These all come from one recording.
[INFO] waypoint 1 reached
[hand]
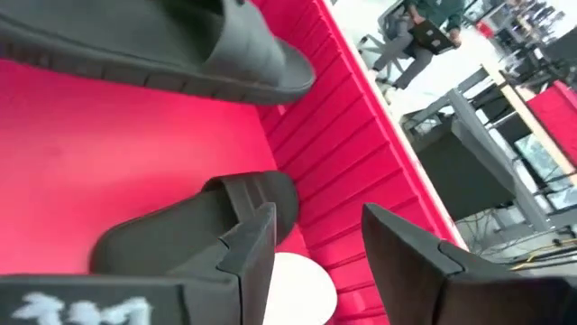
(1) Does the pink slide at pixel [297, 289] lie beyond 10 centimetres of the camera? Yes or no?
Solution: Yes.
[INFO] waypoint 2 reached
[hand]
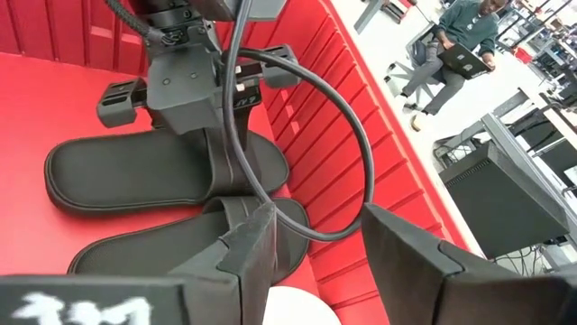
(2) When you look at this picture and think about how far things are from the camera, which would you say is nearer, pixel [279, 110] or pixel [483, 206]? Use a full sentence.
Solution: Looking at pixel [279, 110] and pixel [483, 206], the camera sits closer to pixel [279, 110].
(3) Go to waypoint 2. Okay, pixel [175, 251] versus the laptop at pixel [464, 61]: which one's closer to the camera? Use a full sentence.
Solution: Of pixel [175, 251] and the laptop at pixel [464, 61], the one in front from the camera's view is pixel [175, 251].
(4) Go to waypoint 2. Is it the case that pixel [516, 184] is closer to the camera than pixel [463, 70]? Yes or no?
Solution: Yes.
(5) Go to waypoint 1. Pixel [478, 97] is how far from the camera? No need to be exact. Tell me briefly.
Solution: The distance from the camera to pixel [478, 97] is 273 centimetres.
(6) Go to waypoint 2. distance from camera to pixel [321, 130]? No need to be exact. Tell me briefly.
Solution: In camera coordinates, pixel [321, 130] has a depth of 37 centimetres.
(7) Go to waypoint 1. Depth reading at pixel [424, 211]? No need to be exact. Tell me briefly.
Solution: Pixel [424, 211] lies at roughly 28 centimetres from the camera.
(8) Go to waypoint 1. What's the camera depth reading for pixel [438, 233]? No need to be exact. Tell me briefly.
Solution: Pixel [438, 233] lies at roughly 27 centimetres from the camera.
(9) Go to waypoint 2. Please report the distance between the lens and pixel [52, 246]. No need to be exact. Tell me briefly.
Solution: The distance from the camera to pixel [52, 246] is 26 centimetres.
